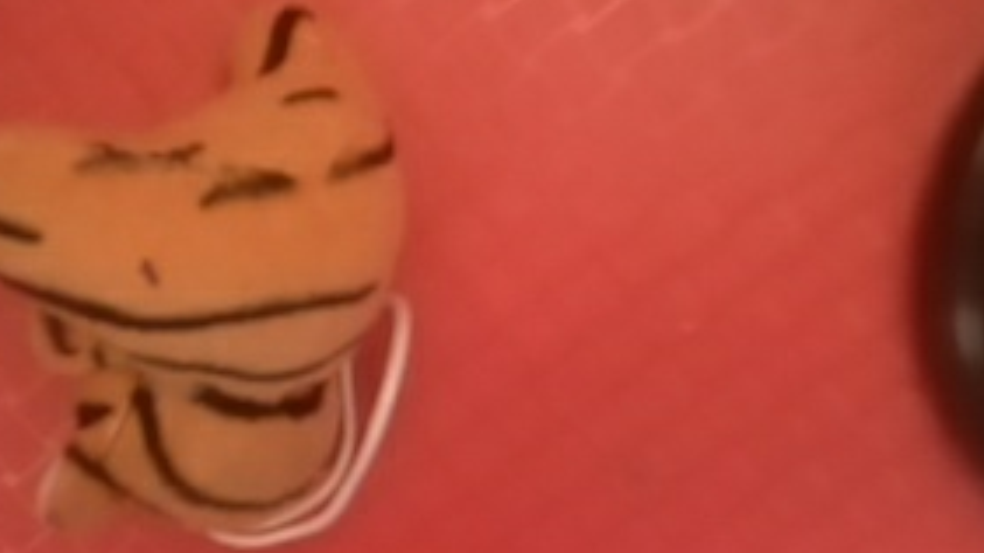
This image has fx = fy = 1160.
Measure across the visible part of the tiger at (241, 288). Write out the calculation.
True size ≈ 3.9 cm
Opposite edges: (48, 356), (399, 234)
Size in pixels = √((399 − 48)² + (356 − 234)²) = 372 px
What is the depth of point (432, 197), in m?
0.145
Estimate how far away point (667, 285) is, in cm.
14.9
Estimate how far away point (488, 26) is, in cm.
14.0
